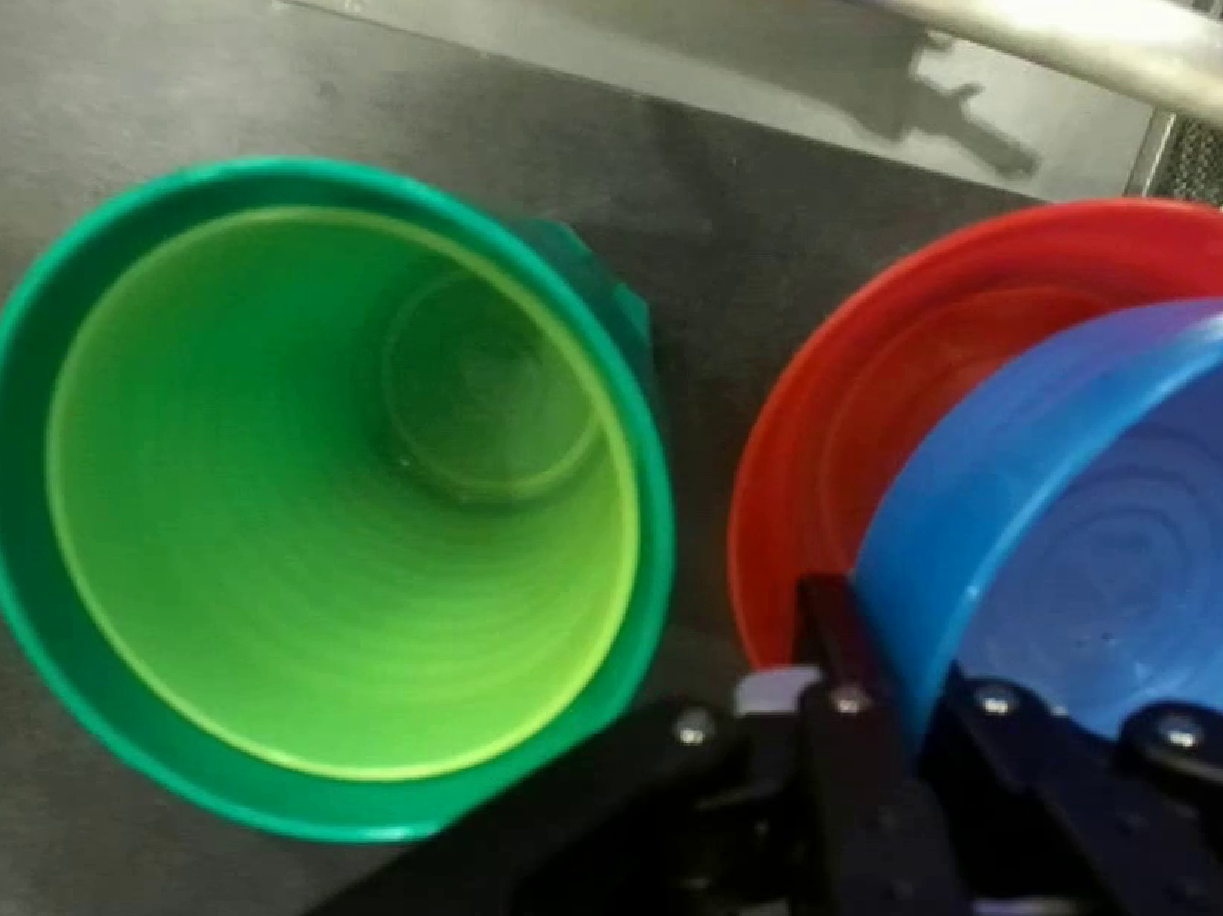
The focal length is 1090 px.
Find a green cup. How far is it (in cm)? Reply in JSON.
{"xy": [319, 493], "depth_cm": 19.3}
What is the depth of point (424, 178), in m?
0.23
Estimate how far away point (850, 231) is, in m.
0.22
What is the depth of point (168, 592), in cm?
15.5
